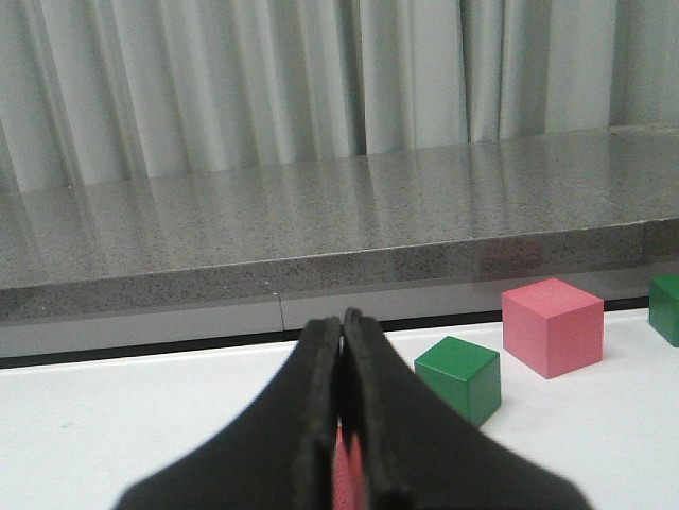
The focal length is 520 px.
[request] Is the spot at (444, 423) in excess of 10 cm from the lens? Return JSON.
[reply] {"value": false}
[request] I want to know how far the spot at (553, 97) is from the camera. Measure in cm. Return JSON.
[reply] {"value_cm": 114.0}
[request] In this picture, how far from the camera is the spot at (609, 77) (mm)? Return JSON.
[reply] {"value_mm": 1079}
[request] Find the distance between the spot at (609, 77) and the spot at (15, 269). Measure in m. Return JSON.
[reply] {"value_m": 1.105}
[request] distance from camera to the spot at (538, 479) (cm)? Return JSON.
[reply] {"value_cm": 6.0}
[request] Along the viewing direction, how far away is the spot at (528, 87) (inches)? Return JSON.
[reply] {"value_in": 44.0}
